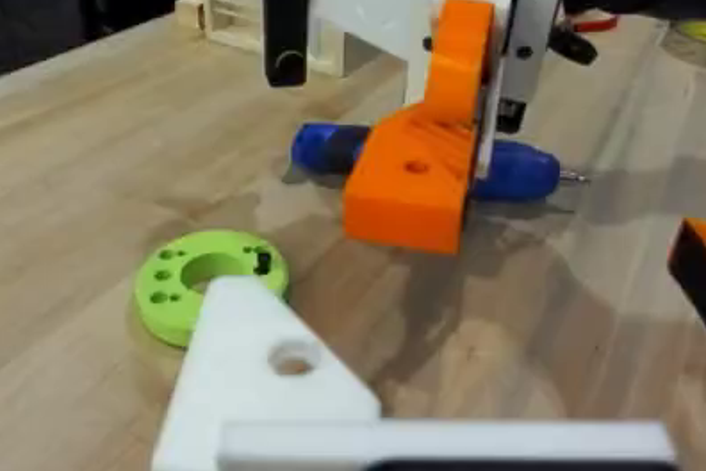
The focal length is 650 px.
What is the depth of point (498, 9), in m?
0.256
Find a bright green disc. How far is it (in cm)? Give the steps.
Location: (209, 254)
Edge pixels: (140, 312), (273, 248)
Size in the image = √((273 - 140)² + (312 - 248)²) = 148 px
True size ≈ 8.7 cm
Distance from the camera = focal length · true size / size in the image = 650 · 8.7 / 148 = 38.2 cm
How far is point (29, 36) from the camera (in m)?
2.667
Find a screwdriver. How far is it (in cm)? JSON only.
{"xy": [526, 173], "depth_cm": 47.4}
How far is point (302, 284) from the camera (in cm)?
41.2
